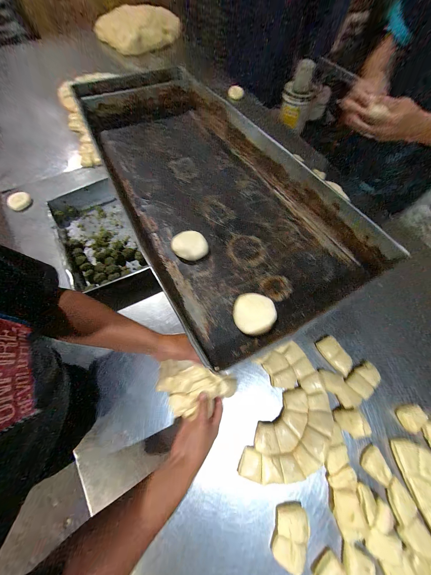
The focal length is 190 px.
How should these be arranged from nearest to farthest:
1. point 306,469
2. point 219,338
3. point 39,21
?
1. point 219,338
2. point 306,469
3. point 39,21

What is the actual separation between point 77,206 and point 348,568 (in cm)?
114.4

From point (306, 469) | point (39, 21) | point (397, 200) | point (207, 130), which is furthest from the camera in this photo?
point (39, 21)

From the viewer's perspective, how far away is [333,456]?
418 mm

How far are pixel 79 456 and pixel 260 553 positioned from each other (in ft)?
1.381

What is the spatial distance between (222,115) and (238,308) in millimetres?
579

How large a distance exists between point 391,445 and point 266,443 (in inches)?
11.80

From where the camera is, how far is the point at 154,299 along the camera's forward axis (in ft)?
1.791

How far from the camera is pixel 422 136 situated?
1.603 feet

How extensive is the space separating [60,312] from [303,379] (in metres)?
0.556

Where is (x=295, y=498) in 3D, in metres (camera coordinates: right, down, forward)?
(0.173, 0.456, 0.402)

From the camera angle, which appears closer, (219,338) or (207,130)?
(219,338)

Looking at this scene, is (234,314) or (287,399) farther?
(287,399)

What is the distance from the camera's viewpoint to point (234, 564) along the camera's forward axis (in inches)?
14.22

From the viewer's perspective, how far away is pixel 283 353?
488 mm

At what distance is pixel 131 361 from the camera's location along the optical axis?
49.8 centimetres

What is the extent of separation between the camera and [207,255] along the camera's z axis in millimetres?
373

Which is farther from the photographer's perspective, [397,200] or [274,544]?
[397,200]

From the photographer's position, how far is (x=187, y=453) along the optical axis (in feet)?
1.121

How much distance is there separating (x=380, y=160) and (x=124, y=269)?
0.858m

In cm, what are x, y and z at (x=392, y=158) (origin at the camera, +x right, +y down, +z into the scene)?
(53.3, -38.6, 55.8)

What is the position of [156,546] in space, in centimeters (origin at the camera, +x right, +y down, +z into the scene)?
(-11.6, 50.9, 36.5)

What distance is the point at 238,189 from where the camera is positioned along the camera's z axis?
48.8cm
